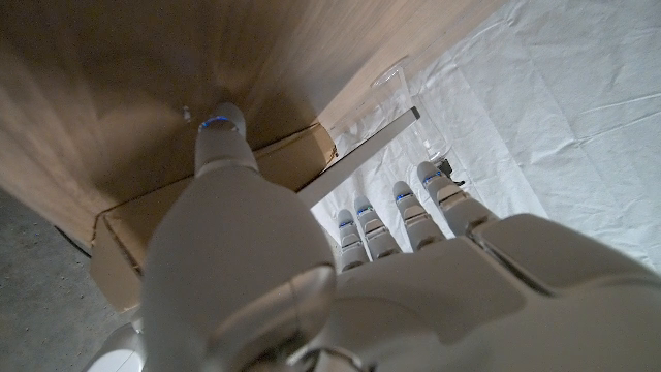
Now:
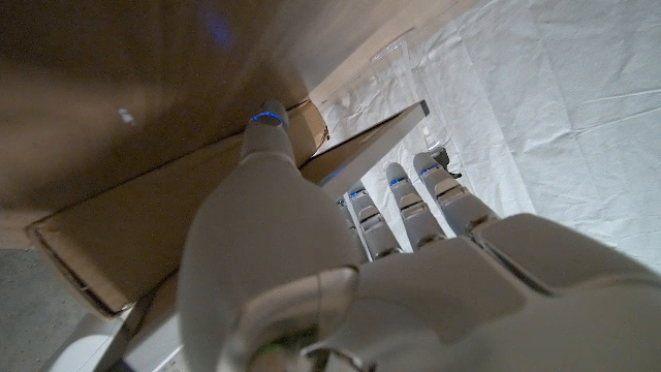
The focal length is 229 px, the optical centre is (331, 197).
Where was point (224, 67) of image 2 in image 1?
[253, 79]
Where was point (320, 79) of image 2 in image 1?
[326, 102]
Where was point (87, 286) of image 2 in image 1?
[137, 265]
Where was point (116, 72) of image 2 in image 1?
[190, 76]
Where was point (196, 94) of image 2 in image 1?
[232, 101]
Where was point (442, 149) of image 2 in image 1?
[444, 159]
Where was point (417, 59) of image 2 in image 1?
[417, 87]
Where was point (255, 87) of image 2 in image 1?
[273, 101]
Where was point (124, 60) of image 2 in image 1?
[196, 67]
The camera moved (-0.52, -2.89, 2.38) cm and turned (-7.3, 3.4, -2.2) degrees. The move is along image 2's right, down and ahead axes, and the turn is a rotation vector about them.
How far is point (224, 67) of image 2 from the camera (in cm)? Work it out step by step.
Same point in image 1: (253, 79)
Lens distortion: small, but non-square pixels can throw off triangulation
Depth ≈ 8.9 cm
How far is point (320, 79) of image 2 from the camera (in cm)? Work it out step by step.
Same point in image 1: (326, 102)
Lens distortion: small, but non-square pixels can throw off triangulation
Depth ≈ 22.8 cm
